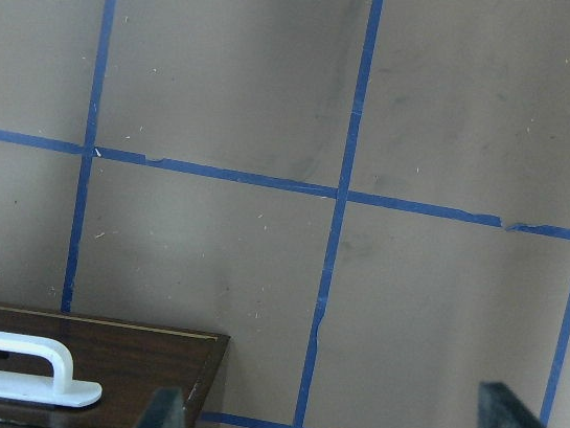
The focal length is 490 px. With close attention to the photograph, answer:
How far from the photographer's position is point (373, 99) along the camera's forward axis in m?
0.45

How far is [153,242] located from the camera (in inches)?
18.36

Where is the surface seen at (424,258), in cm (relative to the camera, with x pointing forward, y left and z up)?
(46.3, -13.3, -4.3)

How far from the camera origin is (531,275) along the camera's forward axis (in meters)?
0.46

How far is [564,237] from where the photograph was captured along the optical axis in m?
0.46

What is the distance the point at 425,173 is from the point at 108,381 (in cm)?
32.3

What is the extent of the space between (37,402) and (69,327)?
0.12 m

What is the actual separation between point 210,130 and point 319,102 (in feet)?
0.34

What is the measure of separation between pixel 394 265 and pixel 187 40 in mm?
286

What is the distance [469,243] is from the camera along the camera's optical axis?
0.46 m

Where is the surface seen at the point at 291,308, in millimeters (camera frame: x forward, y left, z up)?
(469, -6, -91)

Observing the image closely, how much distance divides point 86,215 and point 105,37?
0.17 m

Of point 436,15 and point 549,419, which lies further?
point 549,419

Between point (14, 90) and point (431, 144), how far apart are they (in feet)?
1.29

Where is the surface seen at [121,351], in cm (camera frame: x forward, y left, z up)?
(40.5, 13.6, -11.4)

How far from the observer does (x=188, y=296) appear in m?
0.47

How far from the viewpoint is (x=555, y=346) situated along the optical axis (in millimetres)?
467

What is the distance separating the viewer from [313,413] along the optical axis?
477 mm

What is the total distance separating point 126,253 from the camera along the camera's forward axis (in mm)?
468
